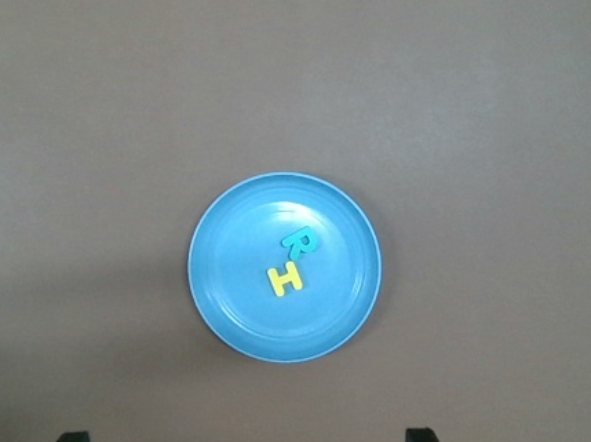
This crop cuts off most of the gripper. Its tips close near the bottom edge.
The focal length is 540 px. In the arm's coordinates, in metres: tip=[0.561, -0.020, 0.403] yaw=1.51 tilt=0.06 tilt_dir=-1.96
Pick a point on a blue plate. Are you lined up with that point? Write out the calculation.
Blue plate: at (284, 260)
Going straight down, the gripper lands at: (293, 264)
Error right in the picture ~ -0.009 m
Error up in the picture ~ 0.003 m
Picture right, in the arm's axes = (cos(yaw), sin(yaw)) = (cos(1.51), sin(1.51)) = (0.061, 0.998)
Picture up, in the arm's axes = (-sin(yaw), cos(yaw)) = (-0.998, 0.061)
Move = error right * picture right + error up * picture up = -0.009 * (0.061, 0.998) + 0.003 * (-0.998, 0.061) = (-0.004, -0.009) m
Target = tip + move = (0.561, -0.020) + (-0.004, -0.009) = (0.557, -0.029) m
Distance to move = sqrt((-0.004)**2 + (-0.009)**2) = 0.010 m
Lined up (within 0.02 m)? 0.010 < 0.02, so yes
